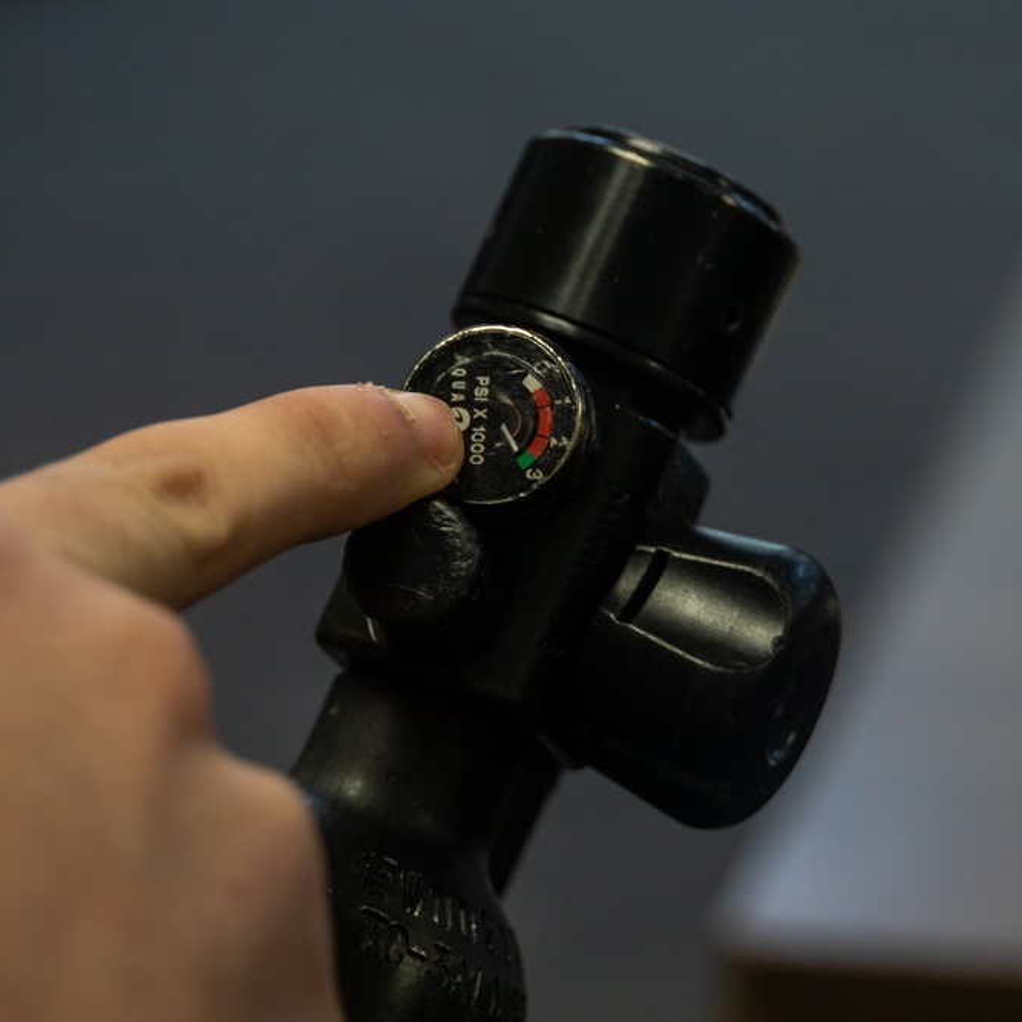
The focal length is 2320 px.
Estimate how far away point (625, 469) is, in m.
0.324
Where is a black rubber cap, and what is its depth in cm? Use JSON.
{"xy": [635, 262], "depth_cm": 32.4}
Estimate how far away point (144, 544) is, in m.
0.258
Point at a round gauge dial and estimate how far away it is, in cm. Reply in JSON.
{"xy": [507, 411], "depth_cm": 31.2}
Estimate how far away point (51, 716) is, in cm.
23.4
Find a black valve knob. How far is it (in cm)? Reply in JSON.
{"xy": [705, 673], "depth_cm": 31.2}
